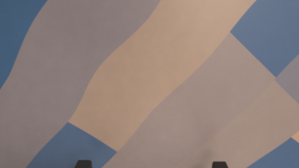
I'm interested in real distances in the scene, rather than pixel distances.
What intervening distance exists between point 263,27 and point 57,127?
0.115 metres

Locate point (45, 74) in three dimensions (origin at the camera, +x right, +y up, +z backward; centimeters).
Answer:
(-5.0, 0.5, -10.9)

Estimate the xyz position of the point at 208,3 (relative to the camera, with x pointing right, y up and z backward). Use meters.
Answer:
(0.025, 0.035, -0.095)

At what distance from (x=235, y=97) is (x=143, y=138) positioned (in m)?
0.055

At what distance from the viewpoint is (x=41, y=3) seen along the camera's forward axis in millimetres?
97

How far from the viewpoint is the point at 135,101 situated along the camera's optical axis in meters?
0.114

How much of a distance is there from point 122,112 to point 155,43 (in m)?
0.040

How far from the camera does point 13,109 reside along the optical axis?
11.8cm

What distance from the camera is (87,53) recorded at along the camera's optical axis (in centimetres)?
10.5

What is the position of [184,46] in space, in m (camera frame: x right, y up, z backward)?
(0.016, 0.017, -0.102)

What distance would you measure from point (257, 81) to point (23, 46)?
0.371 feet

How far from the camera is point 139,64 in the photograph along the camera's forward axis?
0.106 meters

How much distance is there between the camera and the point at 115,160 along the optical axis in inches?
5.09

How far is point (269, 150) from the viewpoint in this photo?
124mm

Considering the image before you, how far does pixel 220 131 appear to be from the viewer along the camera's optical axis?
0.393ft

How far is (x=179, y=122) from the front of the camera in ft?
0.388

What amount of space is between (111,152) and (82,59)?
56 mm
